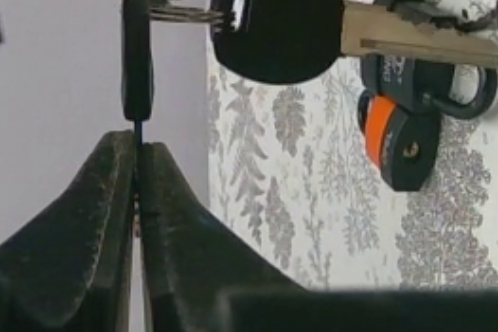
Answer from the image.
1. The black padlock at x=400, y=139: how wide? (Unit: m) Tell me briefly.
A gripper closing on the black padlock at x=400, y=139 needs an opening of about 0.043 m.
